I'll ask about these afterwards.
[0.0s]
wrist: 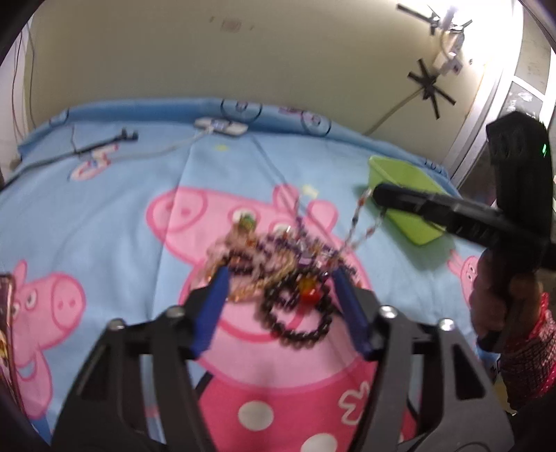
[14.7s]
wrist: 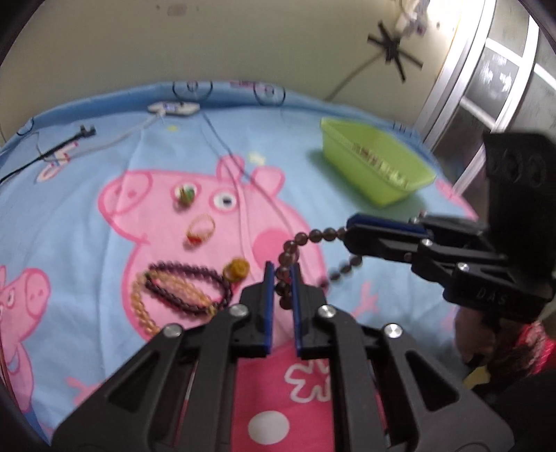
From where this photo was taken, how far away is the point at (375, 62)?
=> 397 mm.
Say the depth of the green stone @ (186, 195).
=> 192 mm.
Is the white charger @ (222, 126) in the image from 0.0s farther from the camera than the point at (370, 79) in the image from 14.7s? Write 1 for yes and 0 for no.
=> 0
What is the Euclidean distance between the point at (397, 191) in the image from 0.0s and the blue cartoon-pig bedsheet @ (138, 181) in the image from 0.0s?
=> 272 mm.
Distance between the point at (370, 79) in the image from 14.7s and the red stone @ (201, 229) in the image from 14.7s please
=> 547 mm.
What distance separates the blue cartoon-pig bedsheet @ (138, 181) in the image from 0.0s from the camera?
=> 216 mm.
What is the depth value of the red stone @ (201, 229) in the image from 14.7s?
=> 182 mm.
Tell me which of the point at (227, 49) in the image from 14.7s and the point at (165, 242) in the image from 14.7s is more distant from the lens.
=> The point at (227, 49) in the image from 14.7s.
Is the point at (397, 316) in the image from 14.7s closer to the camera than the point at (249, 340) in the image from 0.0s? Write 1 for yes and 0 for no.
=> 0
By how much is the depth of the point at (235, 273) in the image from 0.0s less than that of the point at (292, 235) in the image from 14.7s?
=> 33 mm.
